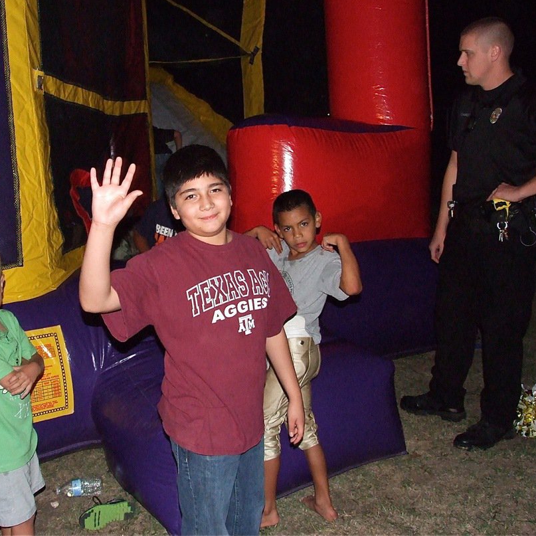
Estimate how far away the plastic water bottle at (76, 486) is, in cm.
303.9
